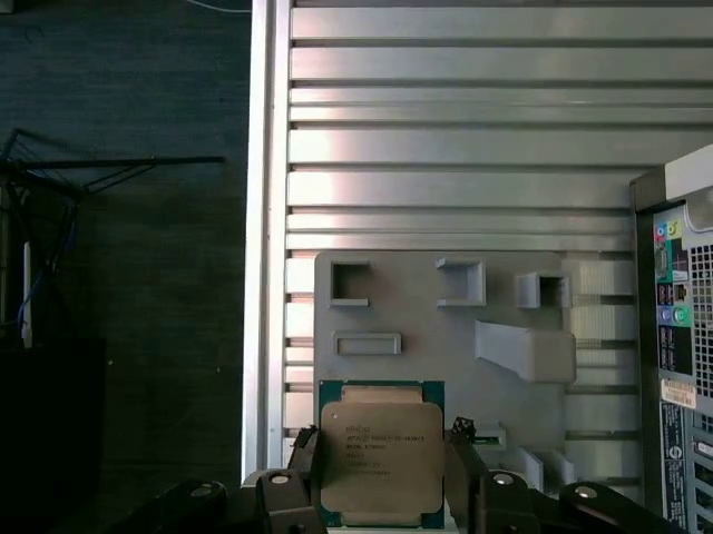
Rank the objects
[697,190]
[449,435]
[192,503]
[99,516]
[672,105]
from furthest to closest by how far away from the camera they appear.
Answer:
[99,516], [672,105], [697,190], [449,435], [192,503]

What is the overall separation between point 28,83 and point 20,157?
0.23 m

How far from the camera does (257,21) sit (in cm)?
41.4

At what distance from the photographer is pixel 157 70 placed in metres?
1.29

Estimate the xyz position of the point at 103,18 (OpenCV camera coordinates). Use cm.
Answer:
(-76.1, -77.0, 131.6)

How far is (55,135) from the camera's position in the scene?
51.14 inches

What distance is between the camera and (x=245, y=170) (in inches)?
49.44

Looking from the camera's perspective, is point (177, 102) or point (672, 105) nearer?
point (672, 105)

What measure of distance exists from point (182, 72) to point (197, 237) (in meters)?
0.49

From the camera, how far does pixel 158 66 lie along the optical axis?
1.29 metres

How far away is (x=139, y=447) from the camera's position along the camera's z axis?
3.992 ft

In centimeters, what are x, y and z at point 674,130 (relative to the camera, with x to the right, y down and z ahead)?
(29.2, -13.0, 39.8)

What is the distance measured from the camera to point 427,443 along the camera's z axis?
0.15 metres

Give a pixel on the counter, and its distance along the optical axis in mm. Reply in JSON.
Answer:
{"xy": [446, 112], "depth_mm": 405}

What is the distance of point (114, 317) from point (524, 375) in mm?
1270

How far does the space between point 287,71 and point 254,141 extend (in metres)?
0.07

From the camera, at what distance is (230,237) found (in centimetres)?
124.7

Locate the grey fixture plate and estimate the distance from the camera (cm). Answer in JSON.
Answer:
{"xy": [429, 316], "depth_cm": 38.7}

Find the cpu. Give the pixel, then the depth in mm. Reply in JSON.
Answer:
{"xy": [383, 454], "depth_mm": 154}

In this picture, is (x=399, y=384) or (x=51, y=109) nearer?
(x=399, y=384)
